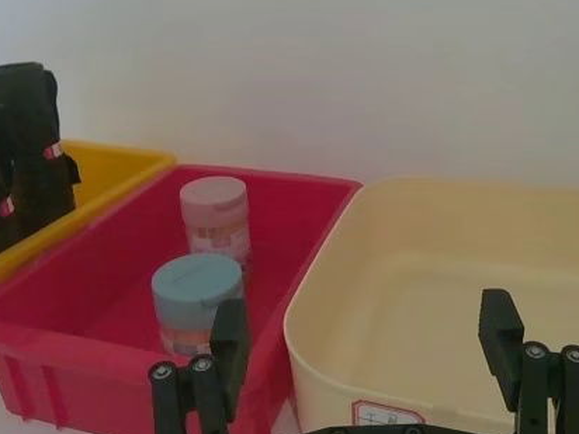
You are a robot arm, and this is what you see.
Q1. Does the gap between the lens and pixel x=474, y=274 exceed 19 centimeters? Reply YES or NO.
A1. YES

Q2. Does the gap between the lens and pixel x=538, y=55 exceed 80 centimeters? Reply YES or NO.
A2. NO

Q3. Does the gap between the lens and pixel x=418, y=256 exceed 30 centimeters? Reply YES or NO.
A3. YES

